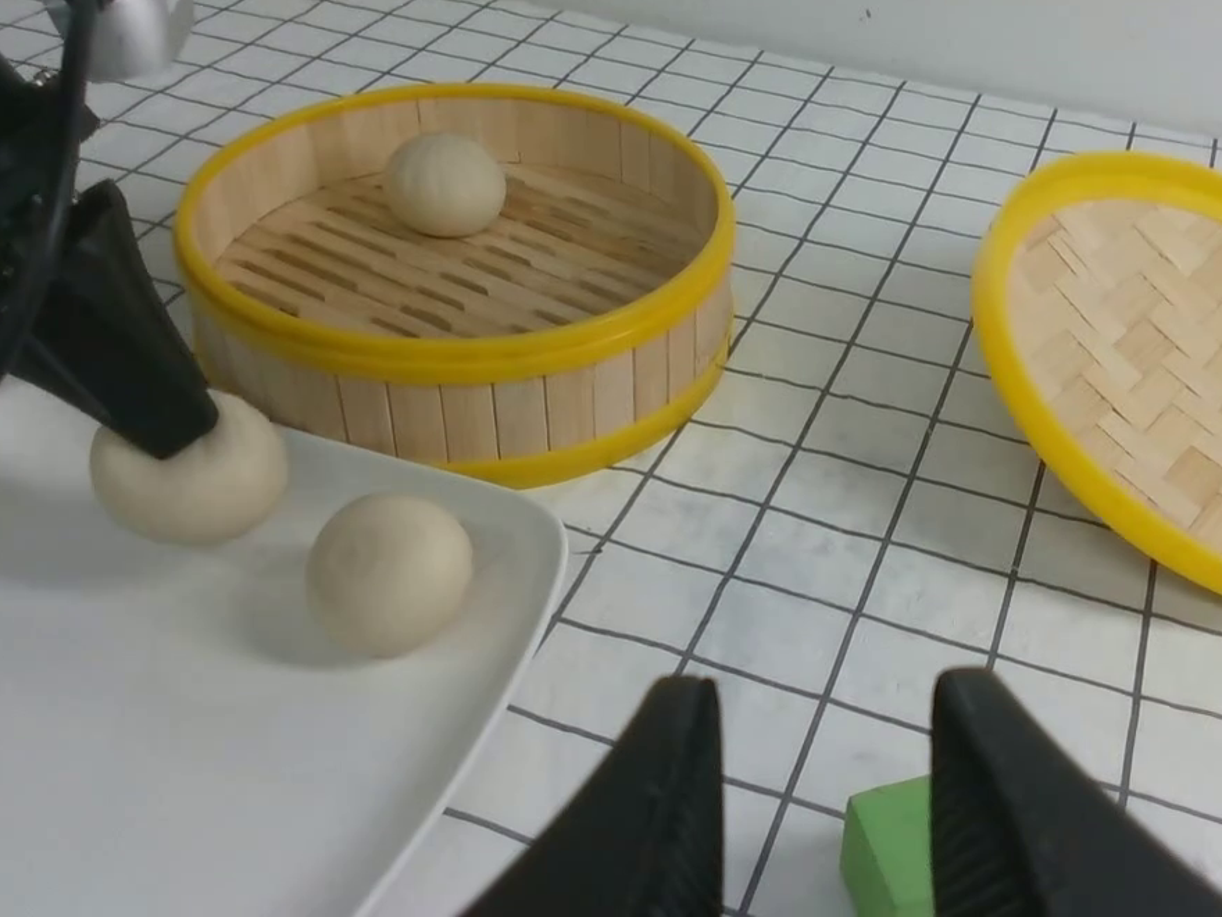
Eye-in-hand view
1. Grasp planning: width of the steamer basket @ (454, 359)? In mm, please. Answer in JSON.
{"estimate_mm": 203}
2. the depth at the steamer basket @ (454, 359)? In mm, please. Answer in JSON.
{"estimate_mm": 439}
